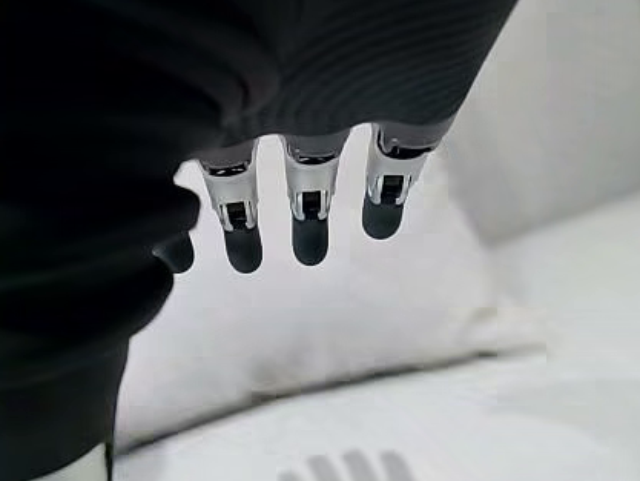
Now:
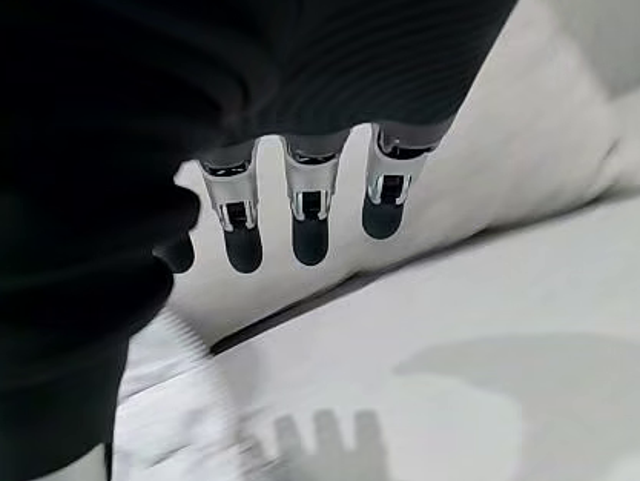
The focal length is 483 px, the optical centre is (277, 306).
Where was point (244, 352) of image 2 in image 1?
[163, 454]
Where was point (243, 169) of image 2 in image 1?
on the gripper
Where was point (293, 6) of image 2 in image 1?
on the gripper
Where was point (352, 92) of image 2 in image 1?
on the gripper
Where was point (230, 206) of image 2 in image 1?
on the gripper
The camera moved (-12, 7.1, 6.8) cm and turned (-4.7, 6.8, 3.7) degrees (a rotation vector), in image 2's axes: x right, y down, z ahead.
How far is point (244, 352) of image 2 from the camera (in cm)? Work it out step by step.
Match in image 1: (163, 454)
Lens distortion: small
Corrected for the turn = (163, 454) rotated by (4.7, -6.8, -3.7) degrees = (113, 425)
Parallax in x = 113 − 244 = -131 px
Pixels from centre = 113 − 277 = -164 px
Depth = (focal length × move right − pixels from centre × move ahead) / parallax = (483 × (-12) − (-164) × 6.8) / (-131) = (-5796 − (-1115.2)) / (-131) = -4680.8 / (-131) = 35.7 cm
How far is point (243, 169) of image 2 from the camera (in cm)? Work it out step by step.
Match in image 1: it moves with the camera, so can't triangulate
Depth ≈ 13.9 cm
